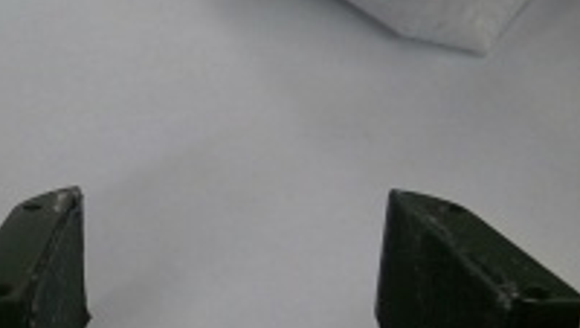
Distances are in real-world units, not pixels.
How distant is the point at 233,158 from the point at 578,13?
0.547ft

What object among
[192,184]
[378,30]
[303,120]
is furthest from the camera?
[378,30]

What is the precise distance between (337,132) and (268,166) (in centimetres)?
2.7

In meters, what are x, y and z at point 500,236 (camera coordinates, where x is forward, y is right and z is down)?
(0.092, 0.028, 0.010)

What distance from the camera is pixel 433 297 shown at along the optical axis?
91 millimetres

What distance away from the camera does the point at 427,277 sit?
9.3 cm

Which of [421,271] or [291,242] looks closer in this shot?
[421,271]

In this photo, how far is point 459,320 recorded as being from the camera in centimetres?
8.5

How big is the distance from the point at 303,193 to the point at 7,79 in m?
0.084

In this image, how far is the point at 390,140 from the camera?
19.9cm

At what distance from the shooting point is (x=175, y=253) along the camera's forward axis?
152 millimetres

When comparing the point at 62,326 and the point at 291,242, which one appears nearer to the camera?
the point at 62,326

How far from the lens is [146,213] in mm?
153

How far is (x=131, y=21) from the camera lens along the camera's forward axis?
0.585ft

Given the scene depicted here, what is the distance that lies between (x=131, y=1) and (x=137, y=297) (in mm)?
88

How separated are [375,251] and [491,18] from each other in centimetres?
10.3

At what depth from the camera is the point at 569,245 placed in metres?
0.212

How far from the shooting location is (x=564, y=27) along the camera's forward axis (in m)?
0.263

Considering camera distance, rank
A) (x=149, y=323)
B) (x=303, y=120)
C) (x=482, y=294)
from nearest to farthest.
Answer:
1. (x=482, y=294)
2. (x=149, y=323)
3. (x=303, y=120)

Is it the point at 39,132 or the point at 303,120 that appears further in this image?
the point at 303,120

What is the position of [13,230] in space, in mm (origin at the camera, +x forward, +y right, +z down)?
(83, -39, 9)

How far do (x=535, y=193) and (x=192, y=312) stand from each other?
0.404 ft

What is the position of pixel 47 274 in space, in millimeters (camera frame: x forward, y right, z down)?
(77, -31, 14)
